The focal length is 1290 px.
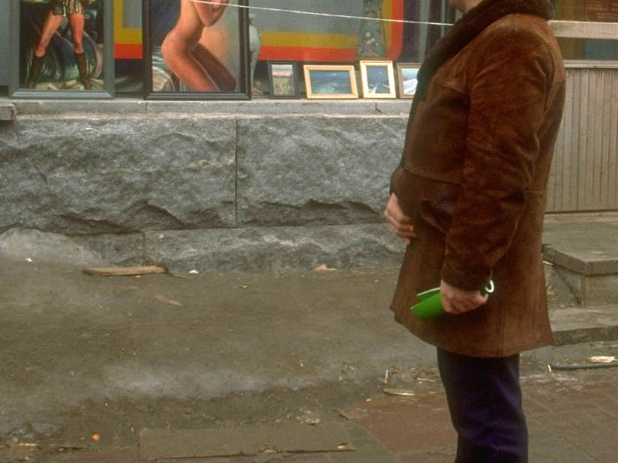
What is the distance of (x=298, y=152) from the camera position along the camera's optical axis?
676cm

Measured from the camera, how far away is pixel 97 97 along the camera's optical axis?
6.63m

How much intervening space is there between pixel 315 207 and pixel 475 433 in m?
3.34

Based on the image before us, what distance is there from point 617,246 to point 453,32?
11.5 ft

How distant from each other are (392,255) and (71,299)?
5.94ft

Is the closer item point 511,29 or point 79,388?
point 511,29

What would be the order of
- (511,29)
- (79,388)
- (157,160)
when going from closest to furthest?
(511,29), (79,388), (157,160)

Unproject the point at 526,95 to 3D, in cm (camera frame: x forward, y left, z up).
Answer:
(335, -57, 36)

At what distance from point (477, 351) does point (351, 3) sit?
4.26 metres

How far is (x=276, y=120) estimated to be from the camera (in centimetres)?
675

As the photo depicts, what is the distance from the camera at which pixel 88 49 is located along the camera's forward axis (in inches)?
261

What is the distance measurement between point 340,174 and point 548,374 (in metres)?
1.73

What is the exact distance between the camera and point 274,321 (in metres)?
5.99

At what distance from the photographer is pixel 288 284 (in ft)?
21.7

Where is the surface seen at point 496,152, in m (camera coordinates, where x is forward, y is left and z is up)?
(3.34, -0.49, 0.21)

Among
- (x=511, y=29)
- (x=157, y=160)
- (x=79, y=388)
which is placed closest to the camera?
(x=511, y=29)

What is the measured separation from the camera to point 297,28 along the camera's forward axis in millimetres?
7281

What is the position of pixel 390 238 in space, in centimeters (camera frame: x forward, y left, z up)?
(694, -44, -4)

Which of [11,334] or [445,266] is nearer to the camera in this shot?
[445,266]

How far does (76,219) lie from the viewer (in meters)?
6.46

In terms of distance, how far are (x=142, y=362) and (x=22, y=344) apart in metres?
0.49

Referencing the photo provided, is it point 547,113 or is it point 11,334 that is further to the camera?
point 11,334

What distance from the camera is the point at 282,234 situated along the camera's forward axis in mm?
6801
